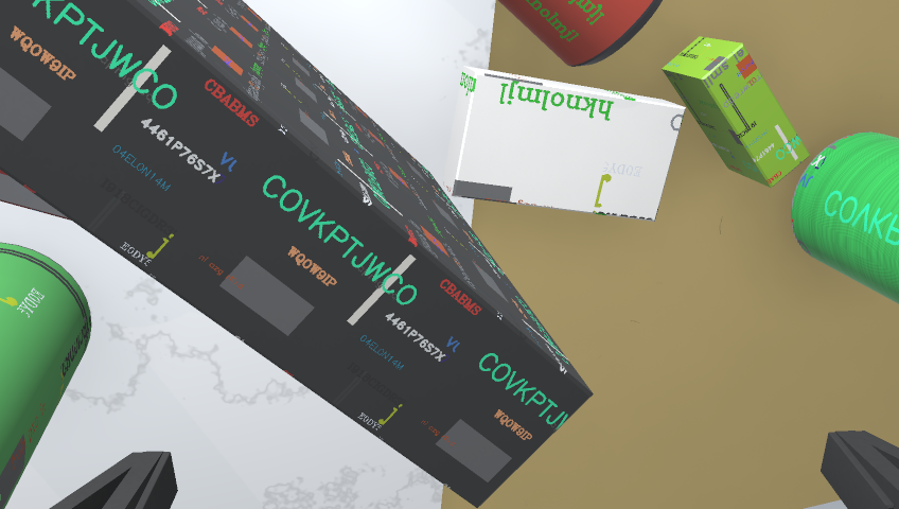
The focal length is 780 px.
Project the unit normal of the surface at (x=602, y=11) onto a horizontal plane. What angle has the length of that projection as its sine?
~19°

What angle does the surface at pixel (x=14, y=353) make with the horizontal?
~90°

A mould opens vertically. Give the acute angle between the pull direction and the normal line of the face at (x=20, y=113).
~0°

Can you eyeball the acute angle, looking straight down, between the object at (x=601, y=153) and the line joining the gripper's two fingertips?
~11°

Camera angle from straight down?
~23°

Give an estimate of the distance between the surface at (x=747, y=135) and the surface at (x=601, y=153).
~6.0 cm

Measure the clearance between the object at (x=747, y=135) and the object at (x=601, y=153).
~0.7 cm

